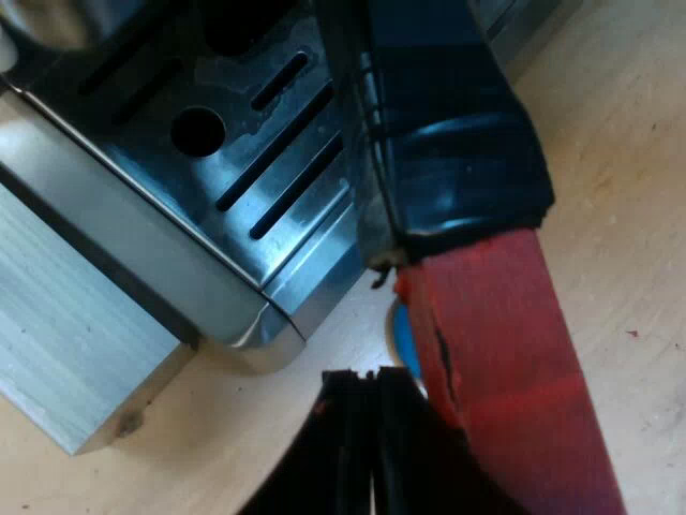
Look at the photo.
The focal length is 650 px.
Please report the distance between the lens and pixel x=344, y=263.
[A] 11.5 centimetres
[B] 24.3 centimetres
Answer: [B]
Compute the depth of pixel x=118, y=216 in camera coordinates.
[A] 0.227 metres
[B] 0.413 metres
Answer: [A]
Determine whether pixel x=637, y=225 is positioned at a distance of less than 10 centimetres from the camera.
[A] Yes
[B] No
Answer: [B]
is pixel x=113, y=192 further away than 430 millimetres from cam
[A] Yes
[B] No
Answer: [B]
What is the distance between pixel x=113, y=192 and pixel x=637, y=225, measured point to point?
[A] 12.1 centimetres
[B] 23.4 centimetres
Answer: [B]
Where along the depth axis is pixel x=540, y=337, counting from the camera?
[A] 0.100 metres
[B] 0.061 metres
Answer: [A]
